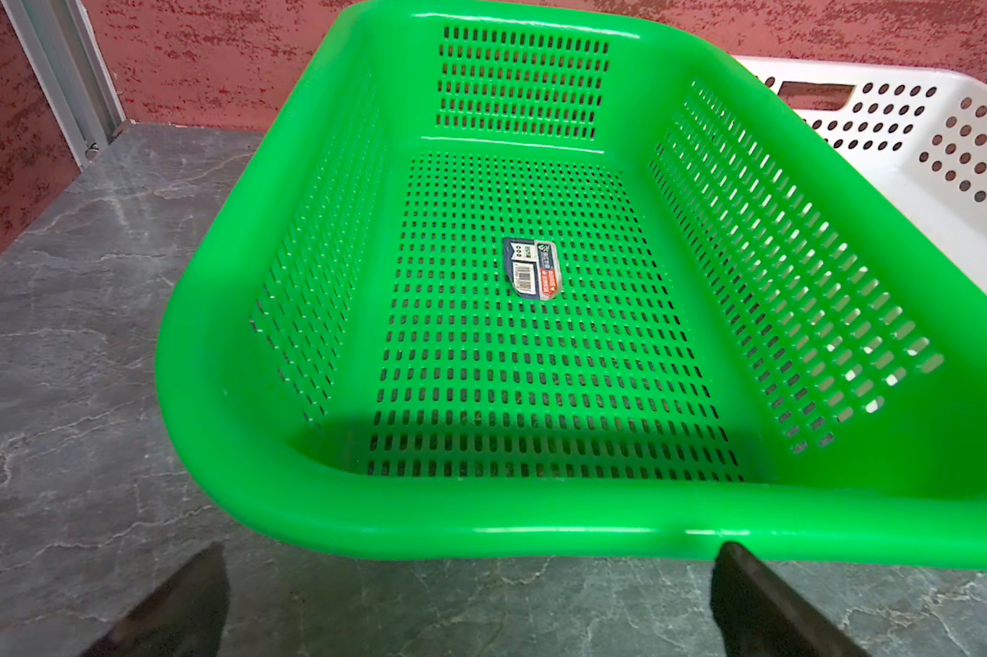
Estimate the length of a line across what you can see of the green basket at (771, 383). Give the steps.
Physical size ≈ 26.2 cm
Edge pixels: (183, 274), (974, 286)
Apparent size = √((974 - 183)² + (286 - 274)²) = 791 px
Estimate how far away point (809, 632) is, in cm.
7.1
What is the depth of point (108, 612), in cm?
16.6
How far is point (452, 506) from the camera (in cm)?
10.4
